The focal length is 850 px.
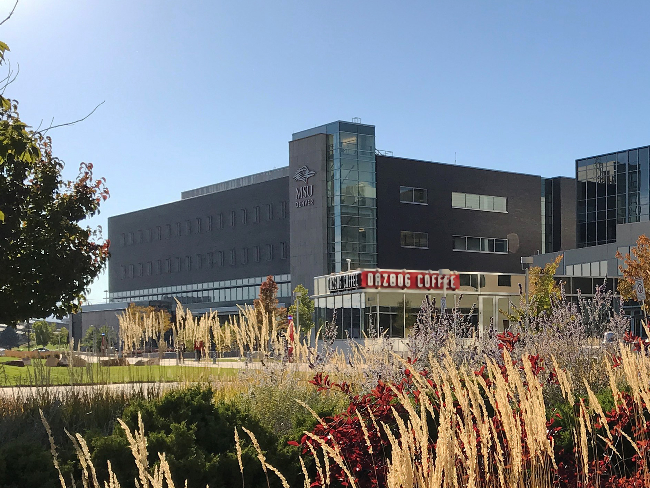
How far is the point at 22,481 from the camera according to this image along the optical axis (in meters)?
6.08

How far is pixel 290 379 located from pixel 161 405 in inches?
73.3

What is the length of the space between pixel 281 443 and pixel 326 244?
185ft

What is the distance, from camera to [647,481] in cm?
497

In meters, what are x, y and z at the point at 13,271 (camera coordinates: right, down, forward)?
(-4.41, 0.39, 12.12)

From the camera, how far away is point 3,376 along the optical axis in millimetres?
12280

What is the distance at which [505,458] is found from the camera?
19.2ft

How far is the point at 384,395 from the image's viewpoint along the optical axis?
6.47 meters

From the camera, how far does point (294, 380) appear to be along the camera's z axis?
29.1 ft

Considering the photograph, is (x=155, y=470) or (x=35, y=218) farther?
(x=35, y=218)

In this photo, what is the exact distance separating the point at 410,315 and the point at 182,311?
95.5 feet

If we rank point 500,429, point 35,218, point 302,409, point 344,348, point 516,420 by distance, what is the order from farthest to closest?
point 344,348 → point 35,218 → point 302,409 → point 500,429 → point 516,420

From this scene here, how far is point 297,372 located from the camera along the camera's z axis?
32.3 ft

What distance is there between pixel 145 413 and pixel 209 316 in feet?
21.4

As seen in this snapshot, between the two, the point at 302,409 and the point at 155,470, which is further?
the point at 302,409

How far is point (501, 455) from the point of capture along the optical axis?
4209 millimetres

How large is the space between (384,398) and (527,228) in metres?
70.1

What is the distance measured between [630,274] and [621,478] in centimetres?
3780

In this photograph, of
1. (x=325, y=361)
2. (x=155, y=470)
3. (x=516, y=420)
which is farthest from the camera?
(x=325, y=361)

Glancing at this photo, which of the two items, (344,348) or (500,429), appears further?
(344,348)

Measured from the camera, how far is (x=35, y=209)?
42.1 ft

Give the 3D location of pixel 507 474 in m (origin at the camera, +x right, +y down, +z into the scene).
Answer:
(1.07, 1.36, 5.04)

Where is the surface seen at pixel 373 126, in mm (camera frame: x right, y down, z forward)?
(3597, -8738, 63553)
